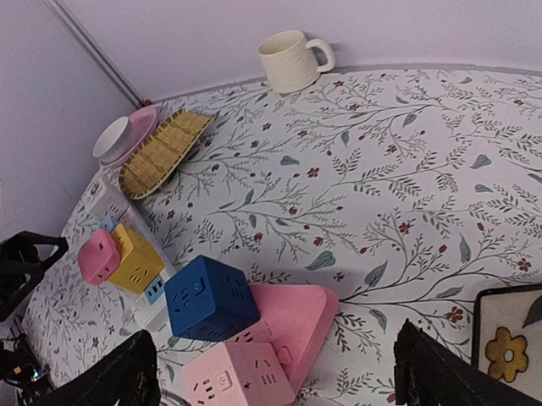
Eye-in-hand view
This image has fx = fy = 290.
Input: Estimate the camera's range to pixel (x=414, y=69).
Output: 40.8 cm.
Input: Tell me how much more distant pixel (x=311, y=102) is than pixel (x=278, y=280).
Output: 14.7 cm.
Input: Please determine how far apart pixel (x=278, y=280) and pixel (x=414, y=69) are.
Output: 39.6 cm.
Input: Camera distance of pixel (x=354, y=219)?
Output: 31.4 cm.
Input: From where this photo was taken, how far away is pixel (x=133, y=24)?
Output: 55.3 cm.
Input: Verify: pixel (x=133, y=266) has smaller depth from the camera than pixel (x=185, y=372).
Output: No.
